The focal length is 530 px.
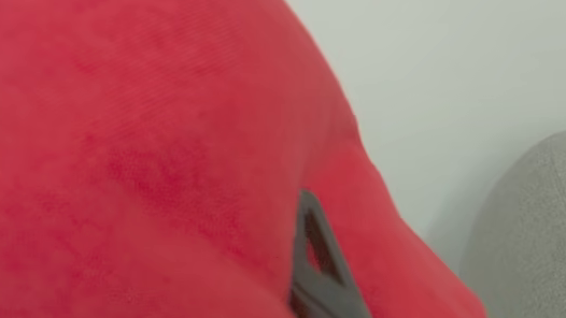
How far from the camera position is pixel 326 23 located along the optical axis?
0.530 metres

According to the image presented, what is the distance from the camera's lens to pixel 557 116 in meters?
0.531

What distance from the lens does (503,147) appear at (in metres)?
0.562

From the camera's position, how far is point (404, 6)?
0.507m

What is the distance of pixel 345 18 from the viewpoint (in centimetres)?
52.4

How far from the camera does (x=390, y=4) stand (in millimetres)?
509

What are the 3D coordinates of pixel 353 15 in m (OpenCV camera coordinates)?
(0.067, -0.138, 0.522)

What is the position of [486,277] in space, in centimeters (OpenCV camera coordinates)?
(17.0, 9.9, 45.4)

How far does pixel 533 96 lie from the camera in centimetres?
52.6

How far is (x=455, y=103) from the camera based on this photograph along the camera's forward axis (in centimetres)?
54.9

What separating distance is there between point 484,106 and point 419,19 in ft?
0.364

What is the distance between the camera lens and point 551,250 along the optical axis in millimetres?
379

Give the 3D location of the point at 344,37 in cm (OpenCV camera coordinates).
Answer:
(6.0, -12.0, 53.5)
